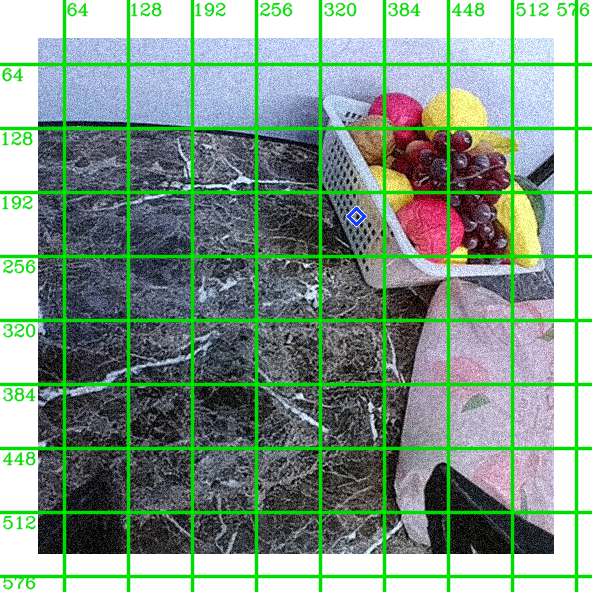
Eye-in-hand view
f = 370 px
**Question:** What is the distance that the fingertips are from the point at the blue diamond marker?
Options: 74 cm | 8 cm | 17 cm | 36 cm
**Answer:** 36 cm

